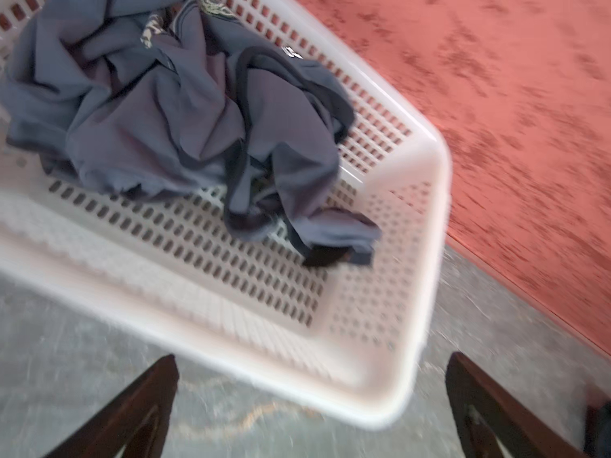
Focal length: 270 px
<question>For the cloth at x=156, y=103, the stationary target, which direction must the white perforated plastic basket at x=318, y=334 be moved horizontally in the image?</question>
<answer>left</answer>
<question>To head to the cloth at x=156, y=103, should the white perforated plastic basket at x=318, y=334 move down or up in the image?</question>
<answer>up</answer>
